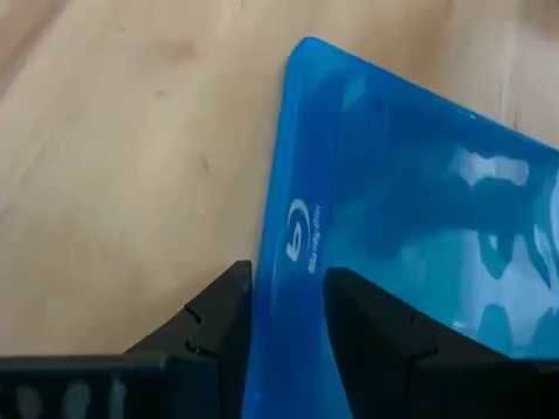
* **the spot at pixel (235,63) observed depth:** 14 cm
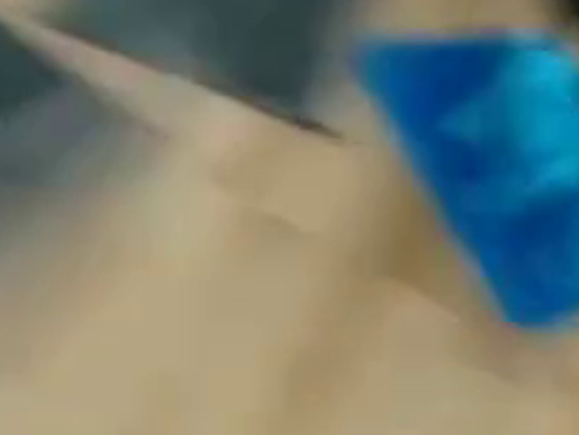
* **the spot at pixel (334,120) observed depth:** 50 cm
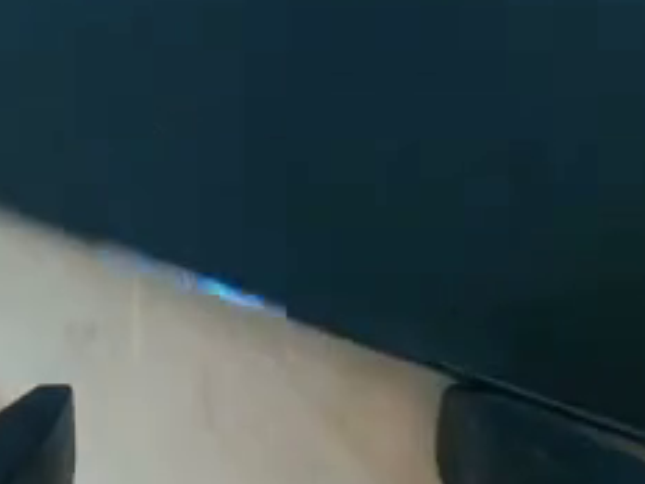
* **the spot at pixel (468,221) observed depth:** 11 cm
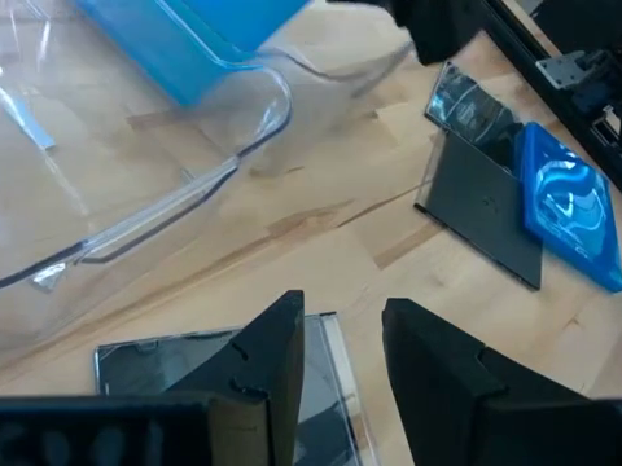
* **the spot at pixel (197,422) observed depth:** 3 cm
